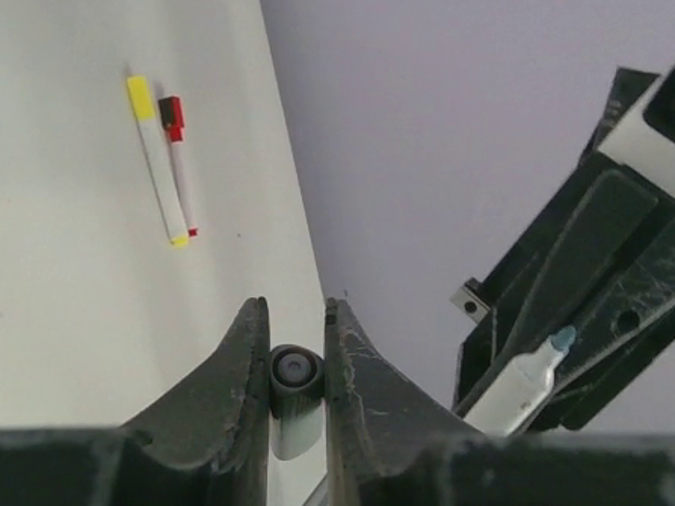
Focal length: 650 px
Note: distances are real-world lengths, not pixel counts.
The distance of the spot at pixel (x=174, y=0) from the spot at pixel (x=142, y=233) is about 217 mm.
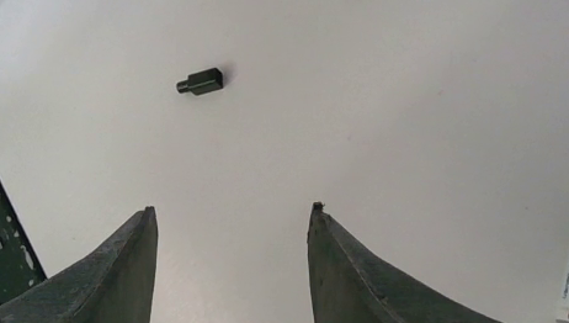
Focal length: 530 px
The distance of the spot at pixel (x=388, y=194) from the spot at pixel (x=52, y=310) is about 254 mm.
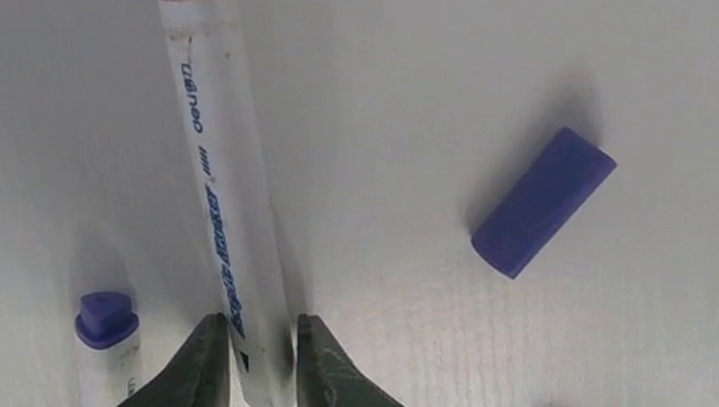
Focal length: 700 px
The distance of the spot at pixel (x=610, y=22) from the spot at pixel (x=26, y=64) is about 106 mm.
